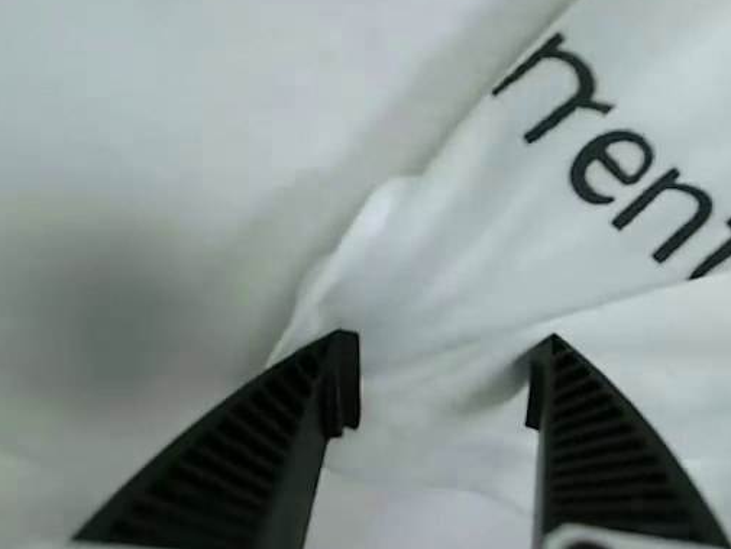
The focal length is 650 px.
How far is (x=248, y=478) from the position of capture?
0.09 metres

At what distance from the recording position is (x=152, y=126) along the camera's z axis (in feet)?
0.34

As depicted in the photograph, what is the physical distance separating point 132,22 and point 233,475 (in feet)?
0.22

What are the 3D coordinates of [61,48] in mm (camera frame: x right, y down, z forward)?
(-44, -33, 97)

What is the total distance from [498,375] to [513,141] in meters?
0.05

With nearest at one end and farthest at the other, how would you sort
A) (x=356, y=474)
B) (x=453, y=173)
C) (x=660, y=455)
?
(x=660, y=455)
(x=453, y=173)
(x=356, y=474)

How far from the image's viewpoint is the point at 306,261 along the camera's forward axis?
12.1 cm

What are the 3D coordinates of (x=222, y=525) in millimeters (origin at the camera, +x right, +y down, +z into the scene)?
(-18, 32, 85)

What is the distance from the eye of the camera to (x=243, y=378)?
0.442ft

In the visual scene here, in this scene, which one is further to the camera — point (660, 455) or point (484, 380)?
point (484, 380)

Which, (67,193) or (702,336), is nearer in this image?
(67,193)

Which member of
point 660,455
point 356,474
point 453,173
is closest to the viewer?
point 660,455

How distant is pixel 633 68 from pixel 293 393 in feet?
0.26

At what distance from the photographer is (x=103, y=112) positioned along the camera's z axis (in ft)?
0.34

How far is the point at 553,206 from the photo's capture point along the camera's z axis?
11.9cm

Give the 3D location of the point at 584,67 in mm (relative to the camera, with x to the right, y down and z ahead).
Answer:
(36, -34, 107)

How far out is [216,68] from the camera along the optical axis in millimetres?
101

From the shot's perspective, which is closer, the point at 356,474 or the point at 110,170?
the point at 110,170

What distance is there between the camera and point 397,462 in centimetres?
15.4

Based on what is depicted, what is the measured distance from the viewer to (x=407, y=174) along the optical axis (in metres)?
0.11

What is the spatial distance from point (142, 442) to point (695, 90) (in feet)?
0.42

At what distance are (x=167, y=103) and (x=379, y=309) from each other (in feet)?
0.17

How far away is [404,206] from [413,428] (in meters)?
0.06
